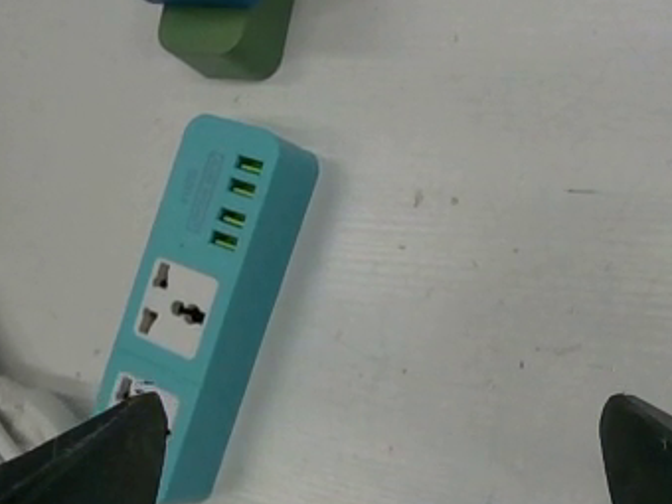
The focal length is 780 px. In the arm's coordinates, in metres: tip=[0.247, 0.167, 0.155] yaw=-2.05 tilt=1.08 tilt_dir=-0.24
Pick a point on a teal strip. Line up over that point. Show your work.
Teal strip: at (212, 299)
Spot straight below the gripper: (548, 427)
Gap right in the image: about -0.122 m
Gap up in the image: about 0.050 m
Image right, in the arm's axes = (cos(yaw), sin(yaw)) = (cos(-2.05), sin(-2.05)) = (-0.461, -0.887)
Image up, in the arm's axes = (-sin(yaw), cos(yaw)) = (0.887, -0.461)
Move = gap right * image right + gap up * image up = -0.122 * (-0.461, -0.887) + 0.050 * (0.887, -0.461) = (0.101, 0.085) m
New position = tip + move = (0.247, 0.167) + (0.101, 0.085) = (0.348, 0.252) m
Length of the move = sqrt(0.101^2 + 0.085^2) = 0.132 m
Already lined up (within 0.02 m)? 0.132 >= 0.02, so no
